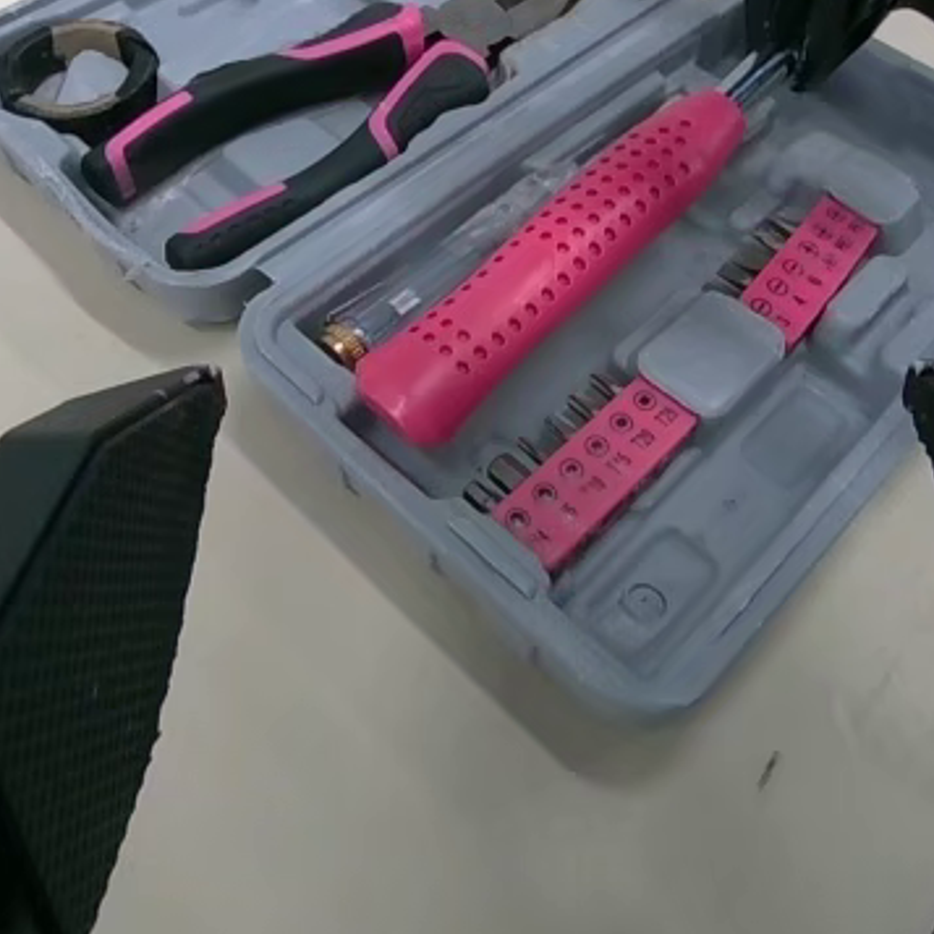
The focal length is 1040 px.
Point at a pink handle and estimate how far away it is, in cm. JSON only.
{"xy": [425, 378], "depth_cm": 19.5}
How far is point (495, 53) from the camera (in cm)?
28.7
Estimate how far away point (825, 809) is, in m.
0.175
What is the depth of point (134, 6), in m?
0.297
